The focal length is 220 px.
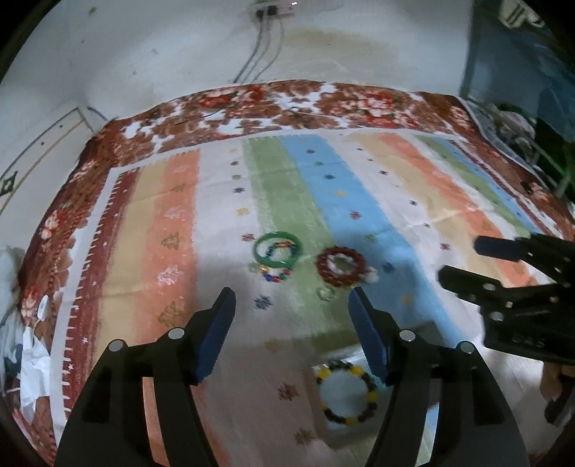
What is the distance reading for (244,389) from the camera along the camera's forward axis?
196 millimetres

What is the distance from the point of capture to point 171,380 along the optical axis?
5.1 cm

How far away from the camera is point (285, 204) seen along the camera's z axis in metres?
0.397

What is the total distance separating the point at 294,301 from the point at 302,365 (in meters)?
0.084

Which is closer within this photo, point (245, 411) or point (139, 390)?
point (139, 390)

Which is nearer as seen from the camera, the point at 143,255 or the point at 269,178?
the point at 143,255

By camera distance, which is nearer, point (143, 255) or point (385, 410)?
point (385, 410)

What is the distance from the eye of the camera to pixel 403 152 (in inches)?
22.08

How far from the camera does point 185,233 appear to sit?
1.135ft

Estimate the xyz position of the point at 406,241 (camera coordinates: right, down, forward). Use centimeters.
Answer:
(19.6, 0.8, 34.1)

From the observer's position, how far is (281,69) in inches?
30.03

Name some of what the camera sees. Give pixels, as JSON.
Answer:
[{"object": "green bangle", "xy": [277, 249]}, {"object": "white wall", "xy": [144, 47]}, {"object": "dark red bead bracelet", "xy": [340, 266]}]

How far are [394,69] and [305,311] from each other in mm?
1190

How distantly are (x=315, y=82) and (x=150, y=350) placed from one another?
101.3 cm

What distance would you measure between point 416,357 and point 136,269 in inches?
14.88

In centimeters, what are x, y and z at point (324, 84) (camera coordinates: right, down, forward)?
(14.0, -65.0, 77.0)

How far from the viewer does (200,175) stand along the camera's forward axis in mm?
454

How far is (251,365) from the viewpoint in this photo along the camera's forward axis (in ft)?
0.710
